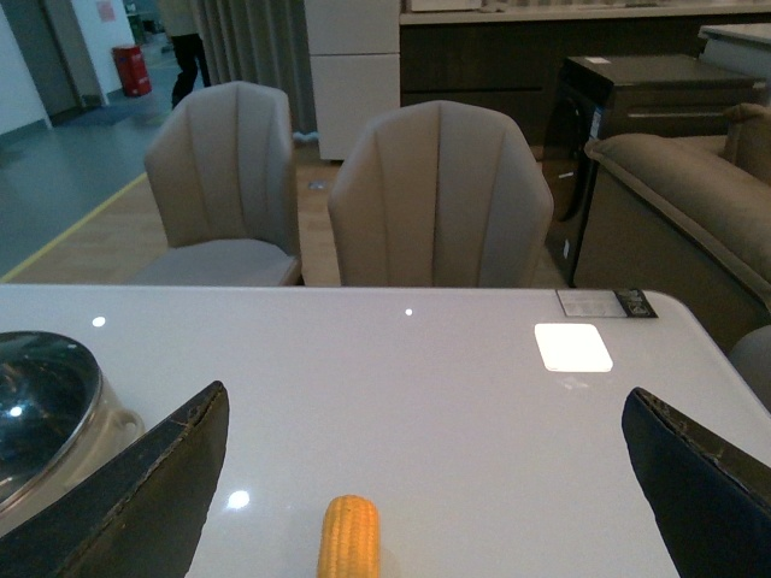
### Sideways and up-down adjustment to point the claw at the corn seen at (351, 535) in cm?
Left 3.5 centimetres / down 27.6 centimetres.

### How far is the corn seen at (351, 535) from where the picture was taken in cm?
Around 36.9 centimetres.

